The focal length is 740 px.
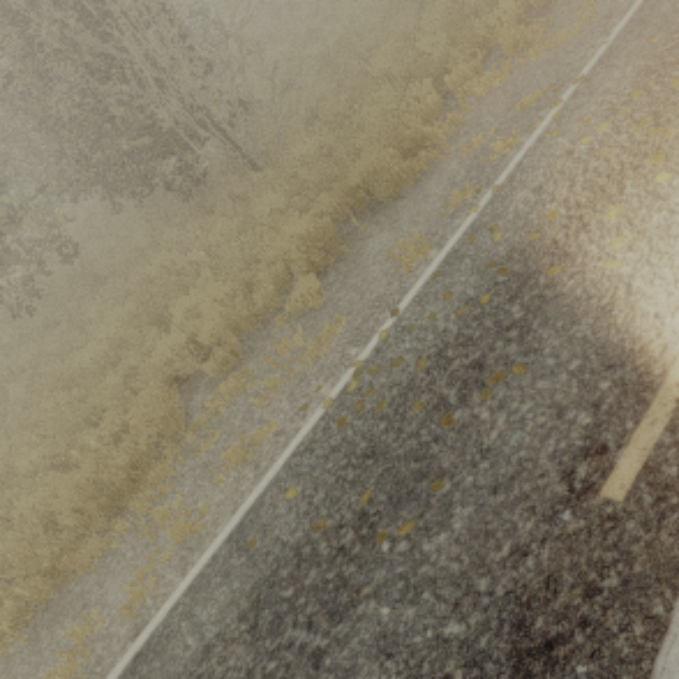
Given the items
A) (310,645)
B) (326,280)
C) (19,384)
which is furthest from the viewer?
(19,384)

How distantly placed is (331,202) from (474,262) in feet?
13.6

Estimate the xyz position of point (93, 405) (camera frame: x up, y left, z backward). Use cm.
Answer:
(-97, 338, -1117)

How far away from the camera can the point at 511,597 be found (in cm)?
420

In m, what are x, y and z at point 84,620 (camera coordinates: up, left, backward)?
(-2.83, 2.49, -7.81)

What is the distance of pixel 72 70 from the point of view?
14948mm

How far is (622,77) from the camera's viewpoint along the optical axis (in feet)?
26.4

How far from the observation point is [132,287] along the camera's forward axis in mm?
13395

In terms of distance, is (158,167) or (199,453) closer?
(199,453)

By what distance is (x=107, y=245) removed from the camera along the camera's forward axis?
18.7m

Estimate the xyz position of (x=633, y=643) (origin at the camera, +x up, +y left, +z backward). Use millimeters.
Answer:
(-1556, -1502, -3511)

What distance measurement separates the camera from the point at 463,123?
10.6 meters

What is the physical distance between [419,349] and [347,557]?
2.18 meters

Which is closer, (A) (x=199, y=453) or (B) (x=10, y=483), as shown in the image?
(A) (x=199, y=453)

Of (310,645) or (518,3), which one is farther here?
(518,3)

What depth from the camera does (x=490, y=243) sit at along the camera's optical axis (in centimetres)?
738

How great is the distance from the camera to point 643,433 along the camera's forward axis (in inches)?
172

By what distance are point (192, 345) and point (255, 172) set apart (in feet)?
18.2

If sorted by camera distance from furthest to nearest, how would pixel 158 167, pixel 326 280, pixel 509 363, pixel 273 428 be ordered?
1. pixel 158 167
2. pixel 326 280
3. pixel 273 428
4. pixel 509 363

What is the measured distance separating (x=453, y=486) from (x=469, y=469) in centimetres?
16

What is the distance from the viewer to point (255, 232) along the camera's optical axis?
1264 centimetres

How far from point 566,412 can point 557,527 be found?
0.94m

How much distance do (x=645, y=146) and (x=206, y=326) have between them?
5.57 metres
